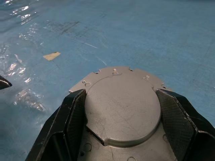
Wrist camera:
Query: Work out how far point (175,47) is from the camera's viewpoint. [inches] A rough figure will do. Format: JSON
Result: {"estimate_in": 9}
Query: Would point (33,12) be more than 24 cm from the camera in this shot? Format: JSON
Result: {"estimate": true}
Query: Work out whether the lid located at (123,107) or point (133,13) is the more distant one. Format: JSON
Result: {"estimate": "point (133,13)"}
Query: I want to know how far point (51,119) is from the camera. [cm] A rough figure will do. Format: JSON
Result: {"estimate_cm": 7}
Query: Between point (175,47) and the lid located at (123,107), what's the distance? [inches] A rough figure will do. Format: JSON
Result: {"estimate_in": 7}
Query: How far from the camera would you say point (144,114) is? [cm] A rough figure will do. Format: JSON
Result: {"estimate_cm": 9}
